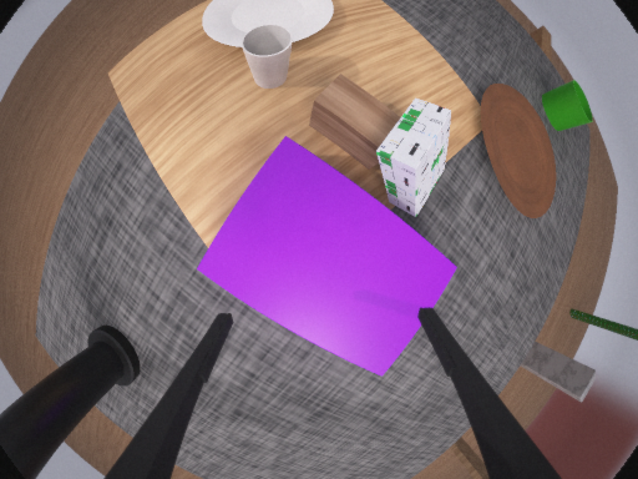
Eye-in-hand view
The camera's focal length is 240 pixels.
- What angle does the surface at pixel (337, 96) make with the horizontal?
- Approx. 0 degrees
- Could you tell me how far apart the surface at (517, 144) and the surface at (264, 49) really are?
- Approx. 397 mm
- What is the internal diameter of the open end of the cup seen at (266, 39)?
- Approx. 45 mm
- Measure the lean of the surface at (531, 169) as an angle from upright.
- Approx. 90 degrees
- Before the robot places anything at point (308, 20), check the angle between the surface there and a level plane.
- Approx. 20 degrees
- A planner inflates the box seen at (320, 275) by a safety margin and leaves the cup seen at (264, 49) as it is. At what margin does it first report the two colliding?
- Approx. 82 mm
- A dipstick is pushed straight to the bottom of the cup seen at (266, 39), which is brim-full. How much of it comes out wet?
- Approx. 58 mm
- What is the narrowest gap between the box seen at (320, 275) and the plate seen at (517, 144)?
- Approx. 156 mm
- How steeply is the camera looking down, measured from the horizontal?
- Approx. 82 degrees
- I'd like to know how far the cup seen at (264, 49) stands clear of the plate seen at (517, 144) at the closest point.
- Approx. 260 mm
